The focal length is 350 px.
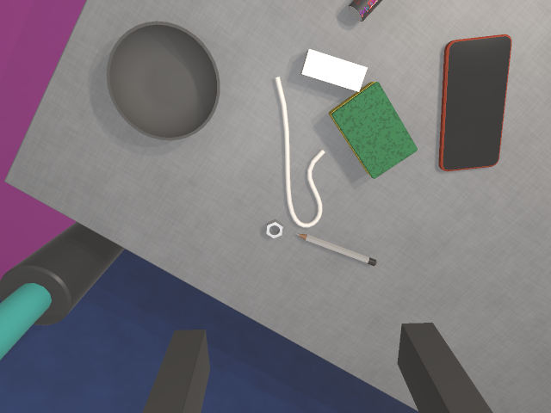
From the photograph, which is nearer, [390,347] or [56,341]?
[390,347]

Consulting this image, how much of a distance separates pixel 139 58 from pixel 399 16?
0.27m

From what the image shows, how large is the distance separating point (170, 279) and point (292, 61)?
0.73m

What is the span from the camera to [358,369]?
1.701 ft

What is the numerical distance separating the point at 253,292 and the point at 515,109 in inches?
15.13

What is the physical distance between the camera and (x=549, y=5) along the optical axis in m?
0.36

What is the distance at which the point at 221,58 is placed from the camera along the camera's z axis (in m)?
0.37

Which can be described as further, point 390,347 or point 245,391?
point 245,391

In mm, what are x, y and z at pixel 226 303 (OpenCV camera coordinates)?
(-66, 132, 476)

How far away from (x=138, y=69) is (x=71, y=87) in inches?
3.11

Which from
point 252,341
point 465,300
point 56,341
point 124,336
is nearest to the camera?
point 465,300

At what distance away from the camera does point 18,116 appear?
50.01 inches

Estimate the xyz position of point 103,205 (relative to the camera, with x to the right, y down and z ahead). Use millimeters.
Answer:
(-209, -2, 427)

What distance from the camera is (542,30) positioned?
37.0cm

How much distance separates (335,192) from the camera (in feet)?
1.40

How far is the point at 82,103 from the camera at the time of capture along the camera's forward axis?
38.7 centimetres

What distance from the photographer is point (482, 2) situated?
36.0 centimetres
